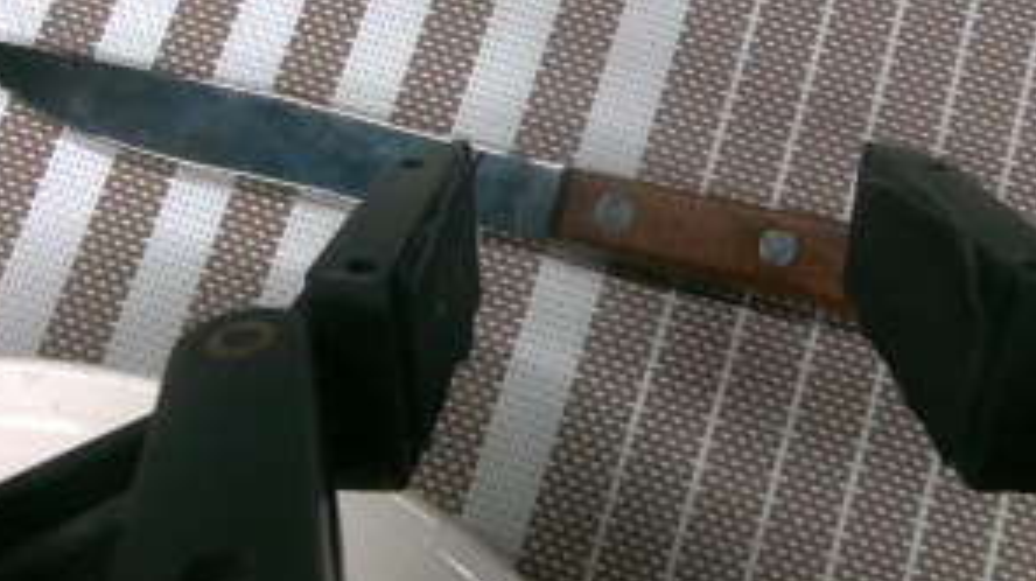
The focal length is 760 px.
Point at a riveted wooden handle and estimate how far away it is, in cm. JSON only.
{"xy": [761, 250], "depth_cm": 12.3}
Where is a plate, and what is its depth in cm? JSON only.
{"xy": [5, 411], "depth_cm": 9.5}
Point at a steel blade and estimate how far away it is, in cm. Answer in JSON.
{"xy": [222, 127], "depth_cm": 13.1}
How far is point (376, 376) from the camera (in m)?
0.07
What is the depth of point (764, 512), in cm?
12.7
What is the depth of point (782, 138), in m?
0.14
